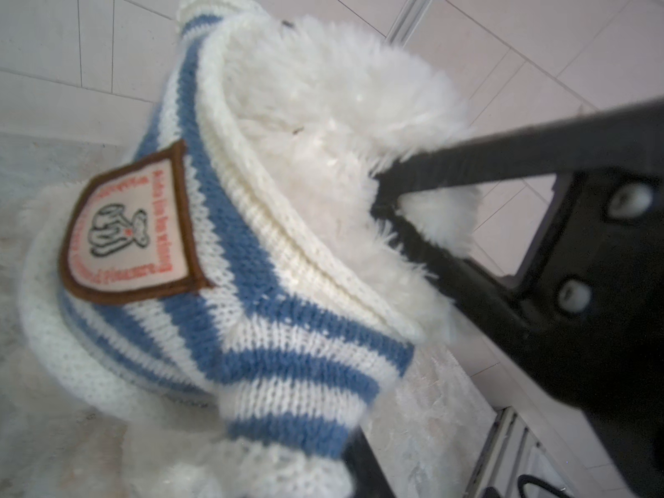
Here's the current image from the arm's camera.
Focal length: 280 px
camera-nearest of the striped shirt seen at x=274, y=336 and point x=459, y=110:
The striped shirt seen at x=274, y=336.
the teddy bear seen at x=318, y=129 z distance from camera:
8 centimetres.
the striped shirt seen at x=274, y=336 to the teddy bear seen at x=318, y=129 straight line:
5 centimetres.
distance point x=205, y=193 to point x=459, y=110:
8 centimetres.
